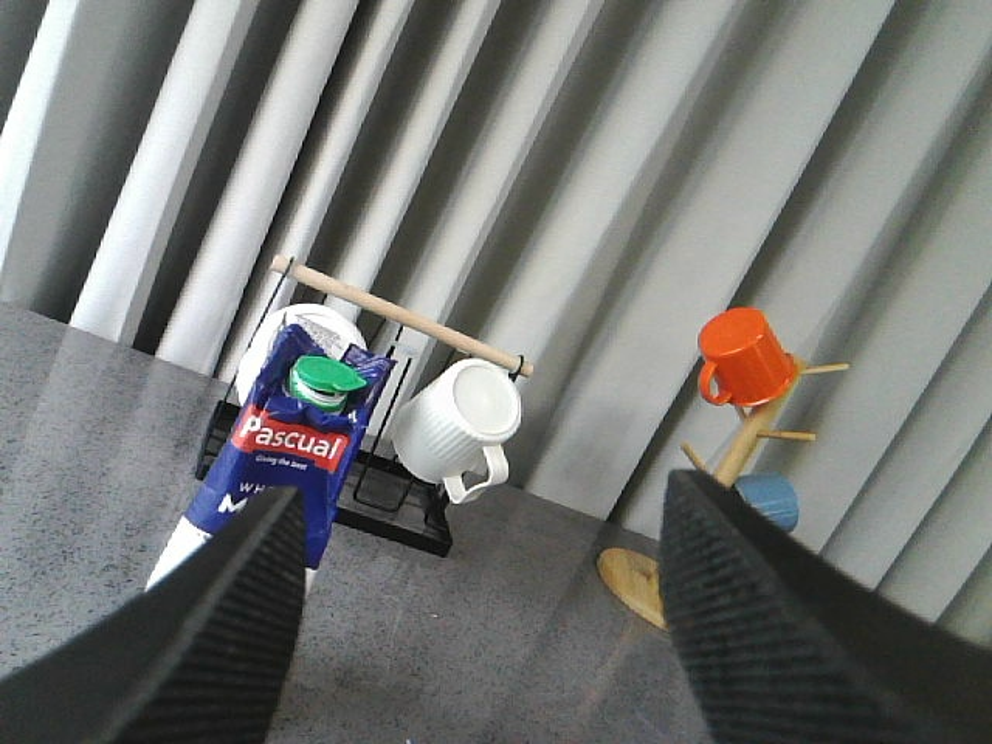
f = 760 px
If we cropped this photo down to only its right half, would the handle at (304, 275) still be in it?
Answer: no
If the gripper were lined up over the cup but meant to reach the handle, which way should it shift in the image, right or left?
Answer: left
